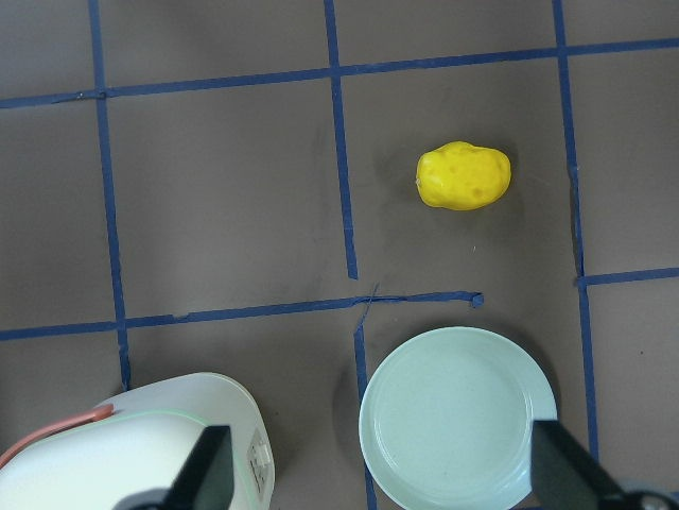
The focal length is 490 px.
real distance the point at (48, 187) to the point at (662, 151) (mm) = 640
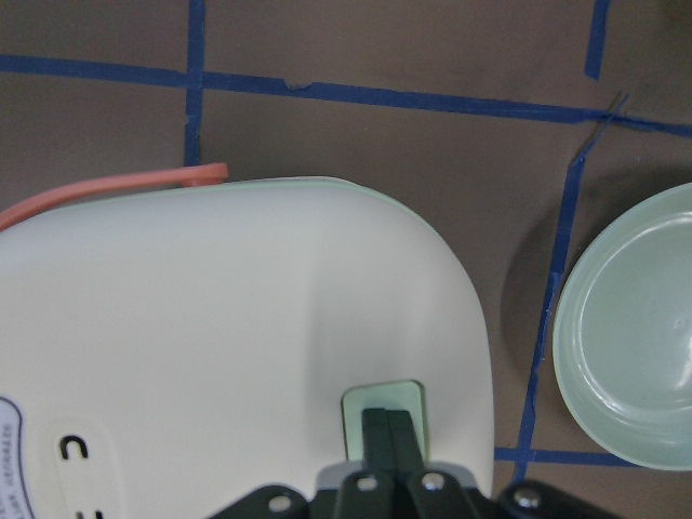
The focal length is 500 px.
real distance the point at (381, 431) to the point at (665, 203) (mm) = 267
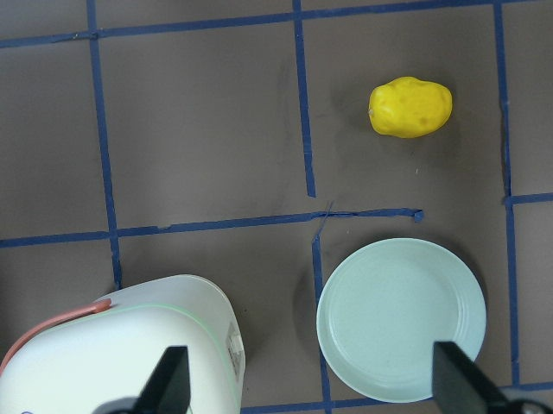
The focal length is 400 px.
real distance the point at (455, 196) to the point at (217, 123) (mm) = 301
